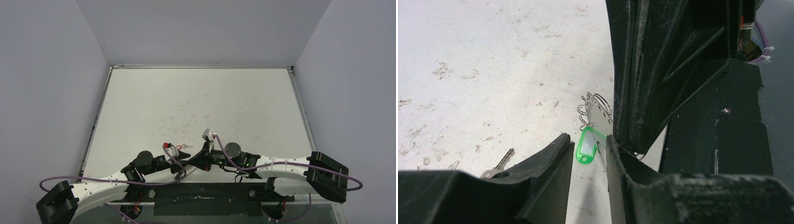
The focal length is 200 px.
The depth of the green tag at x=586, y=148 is 9.9 inches.
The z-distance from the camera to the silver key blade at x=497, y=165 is 9.2 inches.
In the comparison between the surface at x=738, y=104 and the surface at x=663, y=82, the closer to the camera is the surface at x=663, y=82.
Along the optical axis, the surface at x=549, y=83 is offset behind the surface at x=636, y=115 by 8.3 inches.
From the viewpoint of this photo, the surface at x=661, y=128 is 4.3 inches away.
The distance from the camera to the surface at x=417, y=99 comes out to 11.0 inches.
